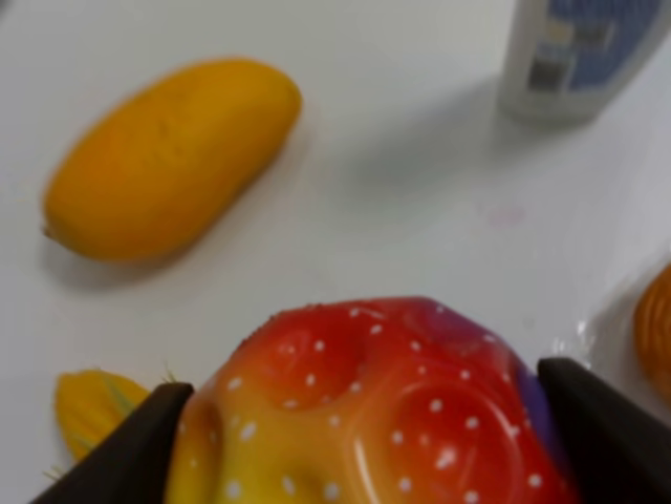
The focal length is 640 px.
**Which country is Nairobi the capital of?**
Nairobi is the capital of Kenya.

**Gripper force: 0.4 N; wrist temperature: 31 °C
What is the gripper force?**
The gripper force is 0.4 N.

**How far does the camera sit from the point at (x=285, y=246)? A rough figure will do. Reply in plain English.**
Approximately 28 cm.

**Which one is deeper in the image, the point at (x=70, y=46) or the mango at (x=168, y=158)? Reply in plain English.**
It's the point at (x=70, y=46).

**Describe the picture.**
A dark gripper is around a shiny, white-dotted object above a pale surface, with a few fruit-like items and the base of a white container nearby.

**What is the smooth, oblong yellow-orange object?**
It looks like a mango.

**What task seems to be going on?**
The gripper seems to be picking up or moving an object on a table.

